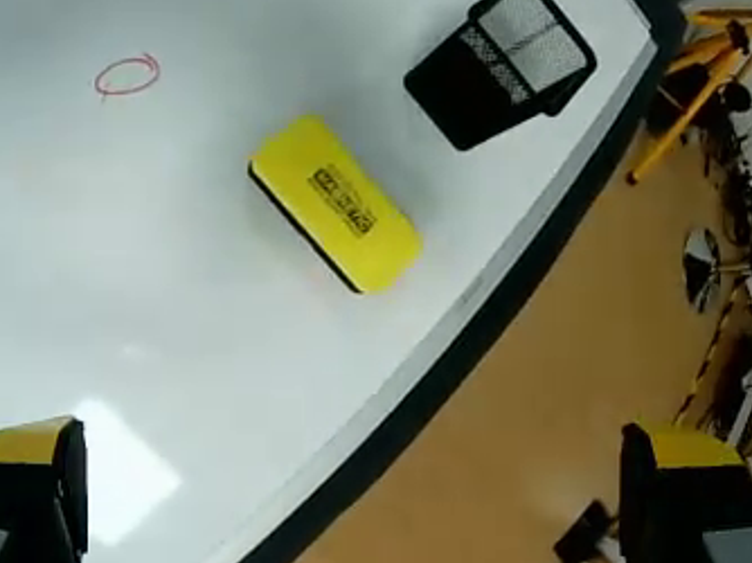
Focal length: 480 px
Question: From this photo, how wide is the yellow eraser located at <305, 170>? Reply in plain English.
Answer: For the yellow eraser located at <305, 170>, the width is 4.9 centimeters.

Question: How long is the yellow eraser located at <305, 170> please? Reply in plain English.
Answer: The true length of the yellow eraser located at <305, 170>, not its pixel size, is 11.0 centimeters.

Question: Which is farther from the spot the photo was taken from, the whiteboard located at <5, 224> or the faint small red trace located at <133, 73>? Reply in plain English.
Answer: Between the whiteboard located at <5, 224> and the faint small red trace located at <133, 73>, the more distant from the lens is the faint small red trace.

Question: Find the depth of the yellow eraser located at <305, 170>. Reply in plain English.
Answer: Measured from the camera, the yellow eraser located at <305, 170> is 27.2 centimeters away.

